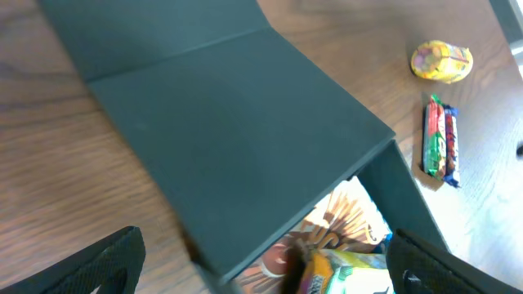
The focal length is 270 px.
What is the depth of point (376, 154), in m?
0.237
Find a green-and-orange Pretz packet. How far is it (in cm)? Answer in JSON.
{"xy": [435, 143], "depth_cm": 40.0}
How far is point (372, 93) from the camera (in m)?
0.376
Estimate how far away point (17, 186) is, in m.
0.174
